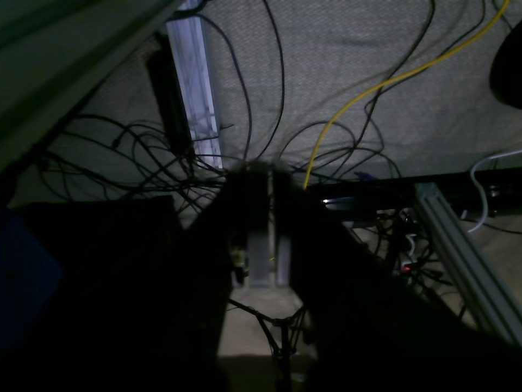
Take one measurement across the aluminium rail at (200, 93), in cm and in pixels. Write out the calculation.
Physical size ≈ 6.4 cm
Edges: (182, 98), (215, 90)
Size in pixels = √((215 - 182)² + (98 - 90)²) = 34 px
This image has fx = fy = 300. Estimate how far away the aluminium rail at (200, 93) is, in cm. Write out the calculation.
Depth = focal length · physical size / size in pixels = 300 · 6.4 / 34 = 56.5 cm
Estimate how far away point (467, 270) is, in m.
0.549
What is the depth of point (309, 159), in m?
0.704
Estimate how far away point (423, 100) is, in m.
0.615
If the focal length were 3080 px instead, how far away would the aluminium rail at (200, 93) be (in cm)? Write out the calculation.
Depth = focal length · physical size / size in pixels = 3080 · 6.4 / 34 = 579.8 cm
